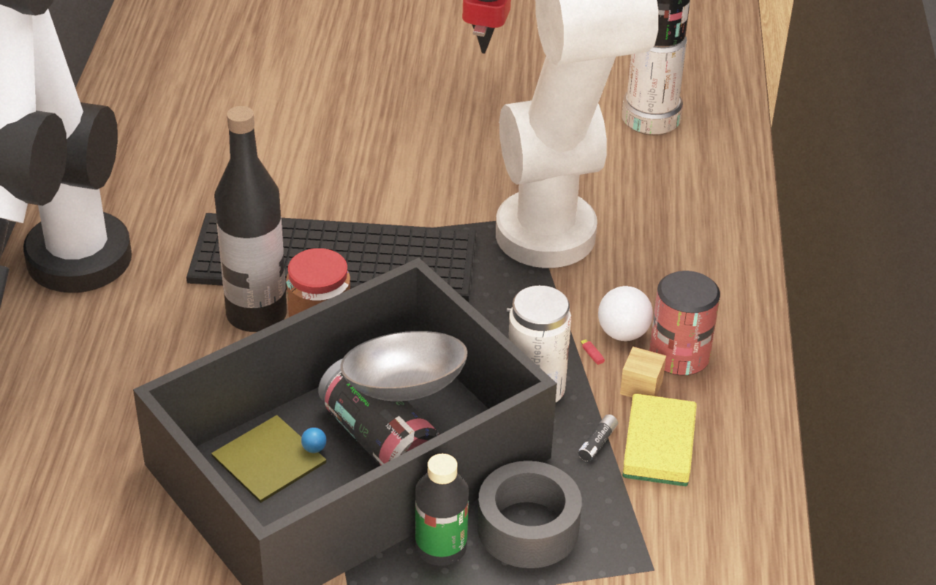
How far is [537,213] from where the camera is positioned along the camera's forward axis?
7.035ft

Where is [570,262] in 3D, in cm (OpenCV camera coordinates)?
(13.2, -3.8, 216.9)

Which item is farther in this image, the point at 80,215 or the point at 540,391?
the point at 80,215

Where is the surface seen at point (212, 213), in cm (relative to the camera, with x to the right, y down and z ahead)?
(-33.7, -10.4, 221.6)

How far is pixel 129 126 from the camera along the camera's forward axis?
7.805ft

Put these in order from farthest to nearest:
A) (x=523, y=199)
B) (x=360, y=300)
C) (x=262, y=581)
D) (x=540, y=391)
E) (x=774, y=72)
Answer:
(x=774, y=72) > (x=523, y=199) > (x=360, y=300) > (x=540, y=391) > (x=262, y=581)

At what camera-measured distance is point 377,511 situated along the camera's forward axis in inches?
69.54

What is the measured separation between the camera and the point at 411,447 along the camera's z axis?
72.76 inches

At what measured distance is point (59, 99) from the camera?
193.0cm

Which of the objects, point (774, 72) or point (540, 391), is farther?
point (774, 72)

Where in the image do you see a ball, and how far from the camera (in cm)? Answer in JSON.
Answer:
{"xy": [314, 440], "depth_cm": 188.9}

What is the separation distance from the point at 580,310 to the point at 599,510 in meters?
0.330

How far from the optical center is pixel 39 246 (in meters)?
2.126

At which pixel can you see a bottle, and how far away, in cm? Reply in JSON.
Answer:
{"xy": [442, 512], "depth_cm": 174.4}

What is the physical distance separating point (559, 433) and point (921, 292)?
17.33 inches

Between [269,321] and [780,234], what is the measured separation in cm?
68.9

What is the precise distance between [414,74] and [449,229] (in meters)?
0.381

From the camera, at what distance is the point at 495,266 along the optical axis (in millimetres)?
2170

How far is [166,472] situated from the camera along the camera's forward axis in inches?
72.50
